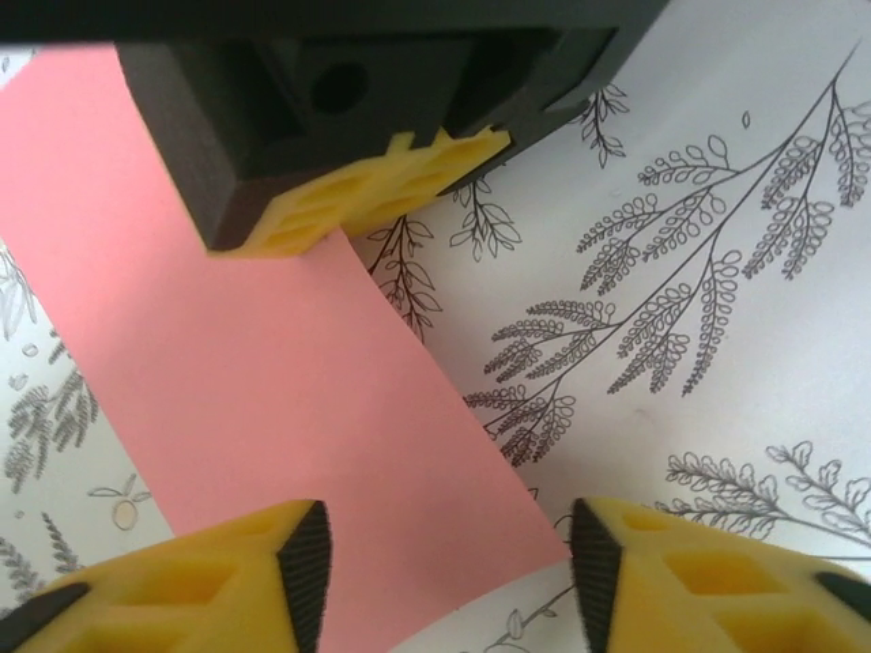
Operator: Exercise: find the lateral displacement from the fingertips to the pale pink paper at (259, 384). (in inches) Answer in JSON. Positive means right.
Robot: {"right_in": -1.8}
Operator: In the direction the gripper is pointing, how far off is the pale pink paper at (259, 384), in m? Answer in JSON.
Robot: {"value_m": 0.041}
